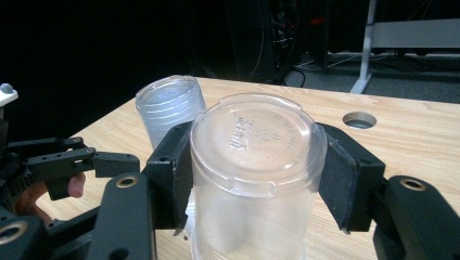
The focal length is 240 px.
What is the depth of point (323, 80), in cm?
176.5
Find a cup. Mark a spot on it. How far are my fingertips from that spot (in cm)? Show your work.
Where the fingertips would meet: pixel (248, 143), depth ≈ 11.2 cm
Cup: pixel (259, 145), depth ≈ 8.6 cm
Ahead = object depth - fingertip depth = 8.6 - 11.2 = -2.6 cm
Right of the fingertips ≈ 0.2 cm
Down from the fingertips ≈ -0.1 cm
Distance = sqrt(ahead^2 + right^2 + down^2) = sqrt((-2.6)^2 + 0.2^2 + (-0.1)^2) = 2.6 cm
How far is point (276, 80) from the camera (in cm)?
176.5
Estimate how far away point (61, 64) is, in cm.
97.5
